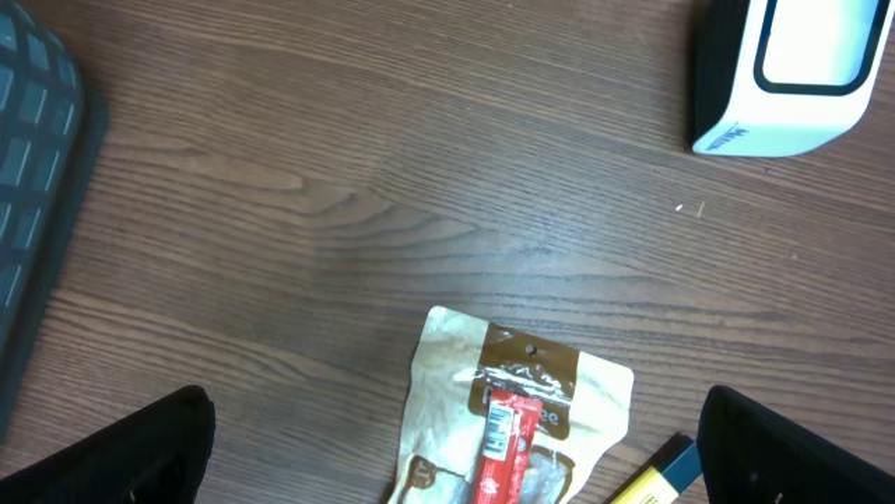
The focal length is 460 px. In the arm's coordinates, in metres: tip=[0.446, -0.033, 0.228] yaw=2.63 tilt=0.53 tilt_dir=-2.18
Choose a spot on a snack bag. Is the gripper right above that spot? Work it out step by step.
Snack bag: at (477, 357)
Where the gripper would land: (430, 323)
Error right in the picture ≈ 0.033 m
Error up in the picture ≈ -0.023 m
Picture right, in the arm's axes = (cos(yaw), sin(yaw)) = (cos(2.63), sin(2.63)) = (-0.872, 0.490)
Picture up, in the arm's axes = (-sin(yaw), cos(yaw)) = (-0.490, -0.872)
Move = error right · picture right + error up · picture up = 0.033 · (-0.872, 0.490) + (-0.023) · (-0.490, -0.872) = (-0.018, 0.036) m
Target = tip + move = (0.446, -0.033) + (-0.018, 0.036) = (0.428, 0.003) m
Distance to move = √((-0.018)² + 0.036²) = 0.040 m
Lined up (within 0.02 m)? 0.040 ≥ 0.02, so no
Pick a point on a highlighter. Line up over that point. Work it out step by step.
Highlighter: at (673, 471)
Where the gripper would land: (430, 323)
Error right in the picture ≈ 0.170 m
Error up in the picture ≈ -0.101 m
Picture right, in the arm's axes = (cos(yaw), sin(yaw)) = (cos(2.63), sin(2.63)) = (-0.872, 0.490)
Picture up, in the arm's axes = (-sin(yaw), cos(yaw)) = (-0.490, -0.872)
Move = error right · picture right + error up · picture up = 0.170 · (-0.872, 0.490) + (-0.101) · (-0.490, -0.872) = (-0.099, 0.171) m
Target = tip + move = (0.446, -0.033) + (-0.099, 0.171) = (0.347, 0.138) m
Distance to move = √((-0.099)² + 0.171²) = 0.198 m
Lined up to begin with (within 0.02 m)? 0.198 ≥ 0.02, so no
